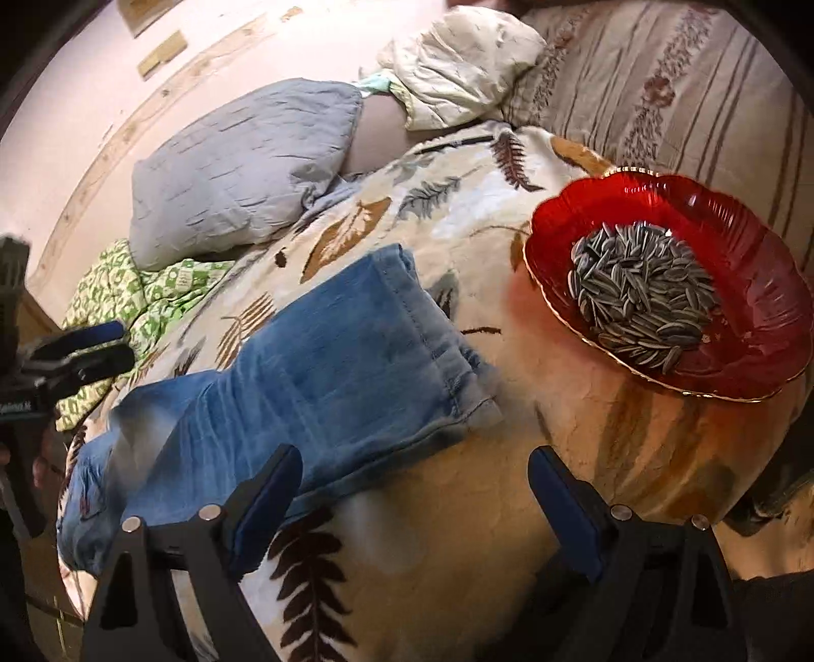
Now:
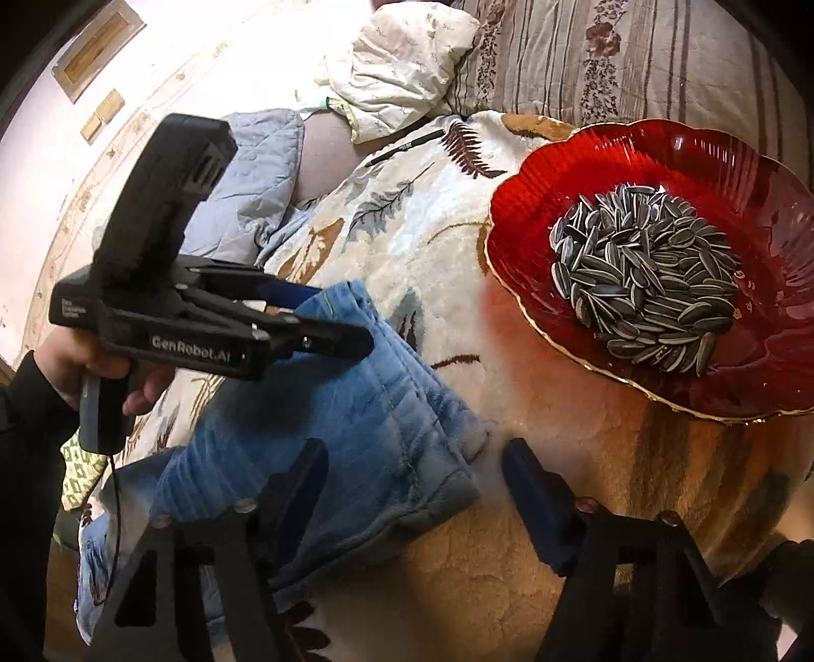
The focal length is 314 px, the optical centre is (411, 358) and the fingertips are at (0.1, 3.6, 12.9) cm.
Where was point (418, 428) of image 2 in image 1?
[460, 370]
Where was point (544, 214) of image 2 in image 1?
[571, 232]
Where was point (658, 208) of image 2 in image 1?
[663, 247]
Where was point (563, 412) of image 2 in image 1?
[559, 379]
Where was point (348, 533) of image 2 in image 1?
[392, 440]
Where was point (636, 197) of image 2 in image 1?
[648, 234]
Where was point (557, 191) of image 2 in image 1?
[585, 216]
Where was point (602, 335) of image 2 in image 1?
[596, 329]
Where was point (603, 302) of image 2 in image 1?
[602, 307]
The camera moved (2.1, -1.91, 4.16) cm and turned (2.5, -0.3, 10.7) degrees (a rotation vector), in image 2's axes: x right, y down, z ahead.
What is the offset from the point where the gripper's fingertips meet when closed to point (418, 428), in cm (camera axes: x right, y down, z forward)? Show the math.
Same point in image 1: (460, 370)
Lens distortion: small
Without the rotation = (460, 370) rotated by (-2.5, 0.3, -10.7) degrees = (464, 374)
Parallax in y = 374 − 428 = -54 px
Pixels from centre = 374 − 358 = 16 px
Depth = (focal length × move down − pixels from centre × move ahead) ÷ parallax = (314 × (-1.91) − 16 × 4.16) ÷ (-54) = (-599.74 − 66.56) ÷ (-54) = -666.3 ÷ (-54) = 12.3 cm
Right of the camera = (x − centre x) × depth ÷ focal length = (418 − 411) × 12.3 ÷ 314 = 0.3 cm
Down from the camera = (y − centre y) × depth ÷ focal length = (428 − 358) × 12.3 ÷ 314 = 2.7 cm
Offset = (right, down, depth) − fingertips = (0.3, 2.7, 12.3) − (0.1, 3.6, 12.9) = (0.2, -0.9, -0.6) cm
If I closed now, would that point be between the fingertips? yes
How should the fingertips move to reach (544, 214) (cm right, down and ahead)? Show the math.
Same point in image 1: (571, 232)
Lens distortion: too large to triangulate
Depth ≈ 15.9 cm
Right of the camera ≈ 7.8 cm
Down from the camera ≈ -8.5 cm
Offset = (right, down, depth) − fingertips = (7.8, -8.5, 15.9) − (0.1, 3.6, 12.9) = (7.7, -12.1, 3.0) cm
If I closed now, would that point be between the fingertips? no
